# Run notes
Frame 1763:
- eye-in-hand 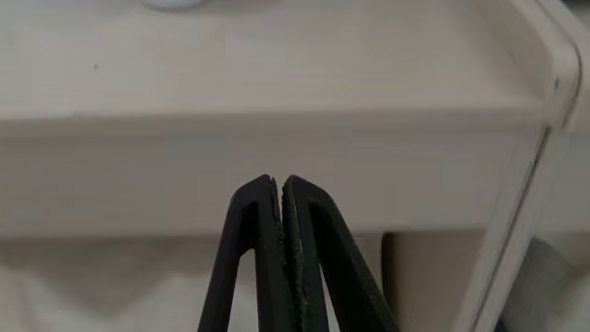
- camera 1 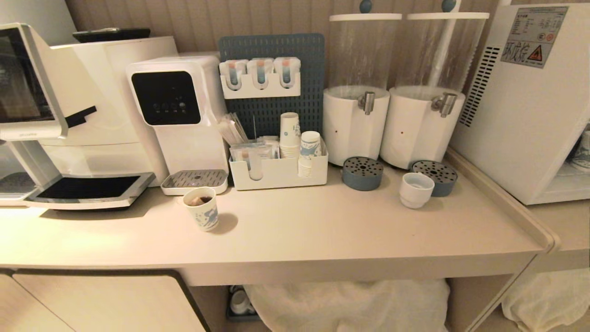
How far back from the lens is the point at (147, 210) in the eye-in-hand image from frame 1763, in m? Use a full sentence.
The estimated depth of the point at (147, 210) in the eye-in-hand image from frame 1763 from the camera is 0.407 meters.
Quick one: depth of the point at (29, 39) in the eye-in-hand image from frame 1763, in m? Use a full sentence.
The estimated depth of the point at (29, 39) in the eye-in-hand image from frame 1763 from the camera is 0.431 meters.
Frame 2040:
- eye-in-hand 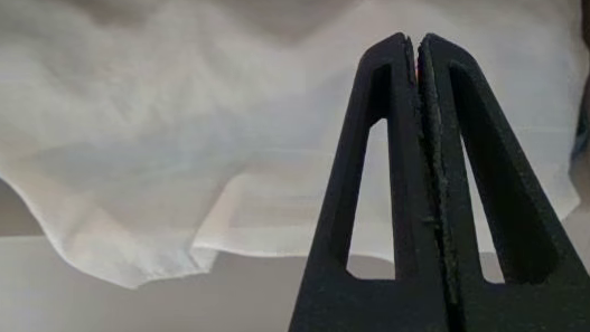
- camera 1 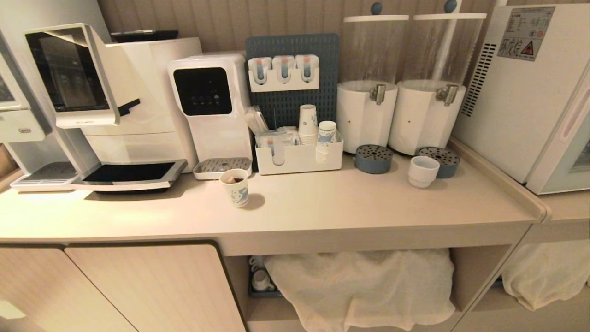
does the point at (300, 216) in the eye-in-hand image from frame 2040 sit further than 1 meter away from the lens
no
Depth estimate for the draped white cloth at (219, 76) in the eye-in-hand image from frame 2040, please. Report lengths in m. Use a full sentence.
The estimated depth of the draped white cloth at (219, 76) in the eye-in-hand image from frame 2040 from the camera is 0.737 meters.
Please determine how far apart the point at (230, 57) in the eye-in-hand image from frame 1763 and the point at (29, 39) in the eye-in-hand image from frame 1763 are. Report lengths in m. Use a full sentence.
Going straight from the point at (230, 57) in the eye-in-hand image from frame 1763 to the point at (29, 39) in the eye-in-hand image from frame 1763 covers 0.143 meters.
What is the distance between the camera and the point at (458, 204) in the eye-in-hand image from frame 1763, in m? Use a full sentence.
Relative to the camera, the point at (458, 204) in the eye-in-hand image from frame 1763 sits at a depth of 0.433 meters.
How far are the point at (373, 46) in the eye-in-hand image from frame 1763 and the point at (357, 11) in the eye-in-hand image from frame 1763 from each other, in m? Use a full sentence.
The distance from the point at (373, 46) in the eye-in-hand image from frame 1763 to the point at (357, 11) in the eye-in-hand image from frame 1763 is 0.053 meters.
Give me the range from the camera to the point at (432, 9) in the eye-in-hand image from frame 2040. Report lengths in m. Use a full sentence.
The z-distance from the camera to the point at (432, 9) in the eye-in-hand image from frame 2040 is 0.684 meters.
